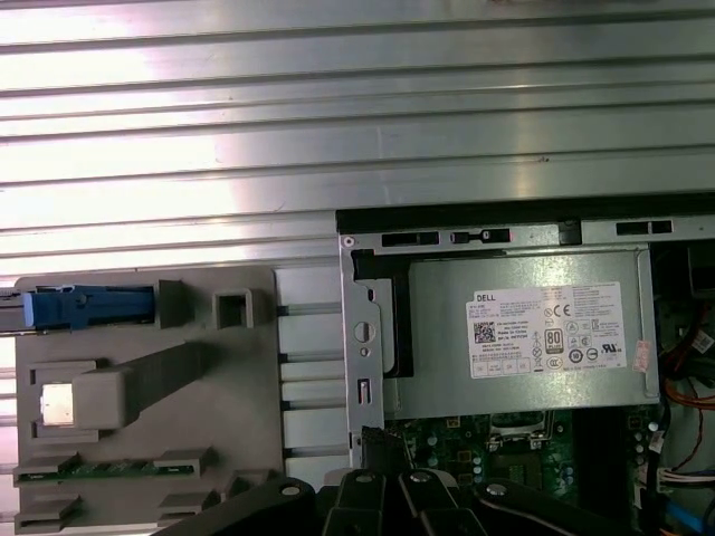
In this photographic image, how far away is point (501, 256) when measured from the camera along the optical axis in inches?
8.43

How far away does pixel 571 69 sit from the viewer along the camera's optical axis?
380 millimetres

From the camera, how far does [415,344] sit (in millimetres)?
214

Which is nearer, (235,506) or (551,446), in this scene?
(235,506)

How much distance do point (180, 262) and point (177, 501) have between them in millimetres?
191

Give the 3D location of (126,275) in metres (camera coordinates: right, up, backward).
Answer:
(-0.193, -0.002, -0.367)

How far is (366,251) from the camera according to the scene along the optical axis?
0.677ft

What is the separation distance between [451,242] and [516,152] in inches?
8.40

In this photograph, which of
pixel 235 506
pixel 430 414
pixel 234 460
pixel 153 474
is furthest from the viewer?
pixel 234 460

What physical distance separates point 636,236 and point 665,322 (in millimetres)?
189

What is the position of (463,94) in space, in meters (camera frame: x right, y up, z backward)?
(0.091, 0.154, -0.379)

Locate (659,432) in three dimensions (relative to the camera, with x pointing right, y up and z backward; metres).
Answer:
(0.233, -0.123, -0.337)

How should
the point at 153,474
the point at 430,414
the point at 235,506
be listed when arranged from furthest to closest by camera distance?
1. the point at 153,474
2. the point at 430,414
3. the point at 235,506

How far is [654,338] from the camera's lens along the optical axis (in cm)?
21.5

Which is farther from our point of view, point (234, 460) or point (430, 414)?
point (234, 460)

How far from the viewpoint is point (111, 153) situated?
0.38 metres

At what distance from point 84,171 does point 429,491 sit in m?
0.39

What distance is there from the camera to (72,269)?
372 millimetres

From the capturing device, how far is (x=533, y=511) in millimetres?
98

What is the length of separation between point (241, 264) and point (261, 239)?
0.03 m

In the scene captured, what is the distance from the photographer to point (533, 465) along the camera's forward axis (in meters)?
0.35

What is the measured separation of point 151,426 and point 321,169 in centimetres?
25.6
